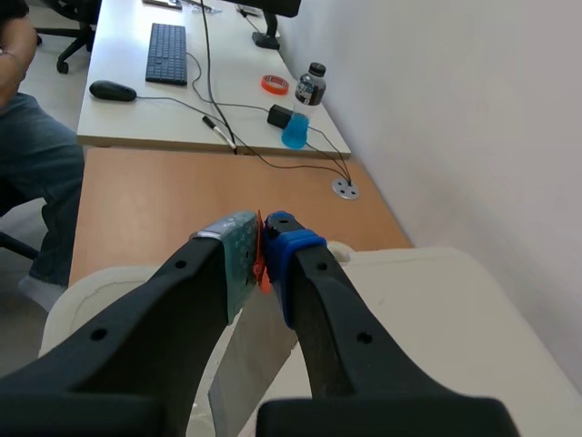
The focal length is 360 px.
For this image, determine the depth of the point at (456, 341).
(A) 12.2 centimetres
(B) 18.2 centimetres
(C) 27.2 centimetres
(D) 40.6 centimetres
D
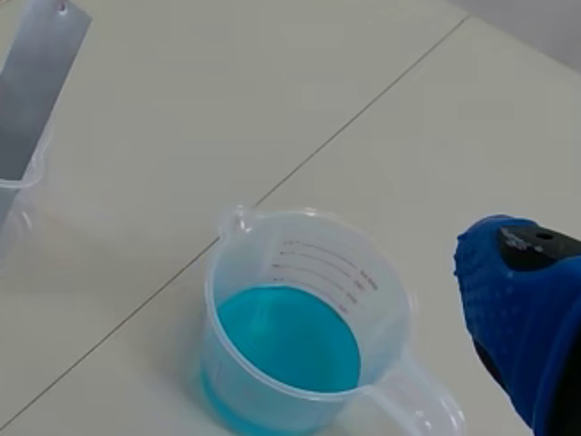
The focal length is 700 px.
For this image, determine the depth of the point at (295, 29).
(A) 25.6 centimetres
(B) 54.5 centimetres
B
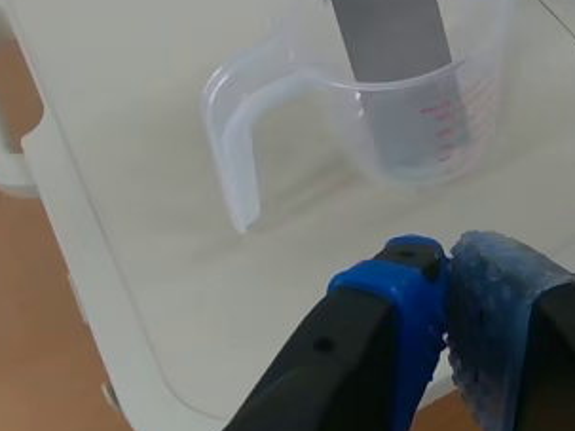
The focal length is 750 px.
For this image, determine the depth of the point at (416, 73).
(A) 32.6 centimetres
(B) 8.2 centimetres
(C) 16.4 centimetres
A
